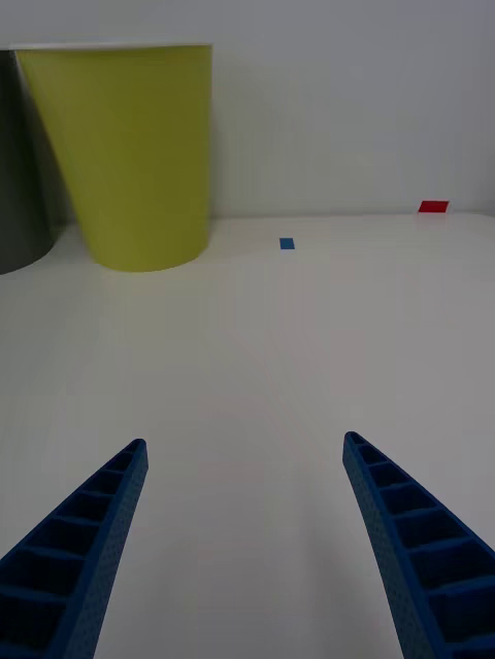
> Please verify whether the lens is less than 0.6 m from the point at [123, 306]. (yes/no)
Yes.
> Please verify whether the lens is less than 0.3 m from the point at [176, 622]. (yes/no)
Yes.
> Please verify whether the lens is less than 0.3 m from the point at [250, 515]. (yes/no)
Yes.
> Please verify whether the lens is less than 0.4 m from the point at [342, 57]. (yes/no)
No.
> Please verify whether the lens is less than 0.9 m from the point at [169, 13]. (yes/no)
Yes.
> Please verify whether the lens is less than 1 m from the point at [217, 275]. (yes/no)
Yes.
